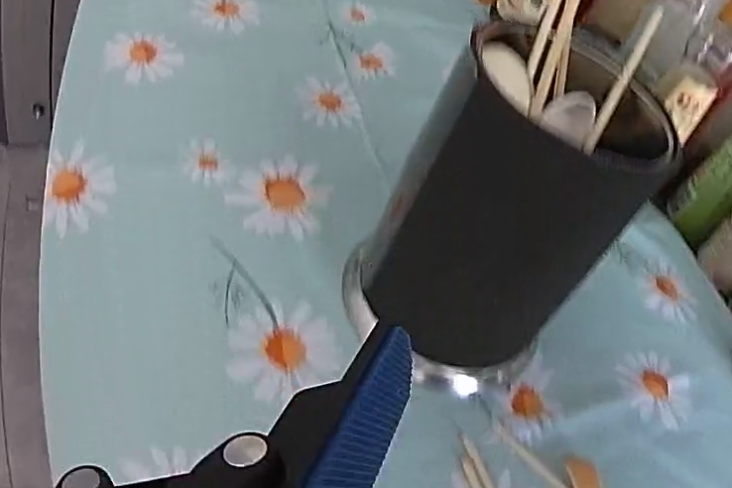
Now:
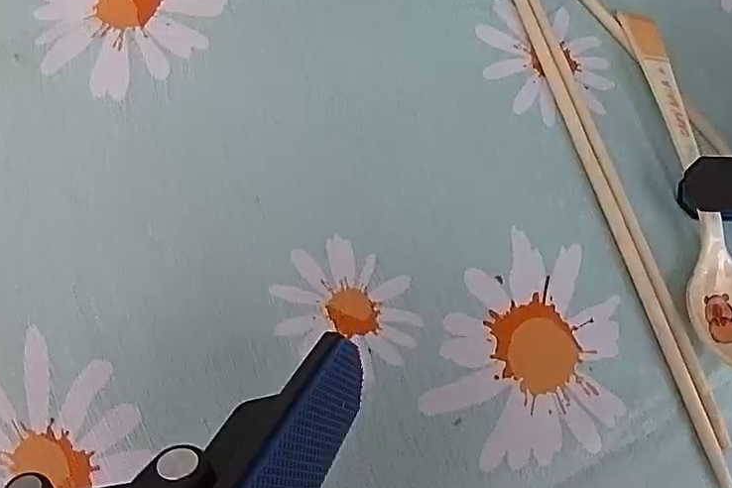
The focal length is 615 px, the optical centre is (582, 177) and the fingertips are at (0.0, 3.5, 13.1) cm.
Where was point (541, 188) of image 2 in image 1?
out of view
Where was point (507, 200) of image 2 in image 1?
out of view
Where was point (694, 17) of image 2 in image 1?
[616, 438]
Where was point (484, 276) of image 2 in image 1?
out of view
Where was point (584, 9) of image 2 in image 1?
[523, 465]
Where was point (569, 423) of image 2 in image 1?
out of view
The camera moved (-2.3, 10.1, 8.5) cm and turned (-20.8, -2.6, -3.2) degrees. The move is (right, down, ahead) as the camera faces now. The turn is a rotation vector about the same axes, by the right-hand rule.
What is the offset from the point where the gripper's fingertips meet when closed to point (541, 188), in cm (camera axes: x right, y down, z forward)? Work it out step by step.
Same point in image 1: out of view, so can't triangulate
Depth ≈ 19.1 cm
Right of the camera = (x − centre x) × depth / focal length = (541 − 582) × 19.1 / 615 = -1.3 cm
Down from the camera = (y − centre y) × depth / focal length = (188 − 177) × 19.1 / 615 = 0.3 cm
From the fingertips = (right, down, depth) − fingertips = (-1.3, 0.3, 19.1) − (0.0, 3.5, 13.1) = (-1.3, -3.2, 6.0) cm
Between the fingers? no
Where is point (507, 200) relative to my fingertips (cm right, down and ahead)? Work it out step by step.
Same point in image 1: out of view, so can't triangulate
Depth ≈ 18.3 cm
Right of the camera = (x − centre x) × depth / focal length = (507 − 582) × 18.3 / 615 = -2.2 cm
Down from the camera = (y − centre y) × depth / focal length = (200 − 177) × 18.3 / 615 = 0.7 cm
From the fingertips = (right, down, depth) − fingertips = (-2.2, 0.7, 18.3) − (0.0, 3.5, 13.1) = (-2.2, -2.8, 5.2) cm
Between the fingers? no
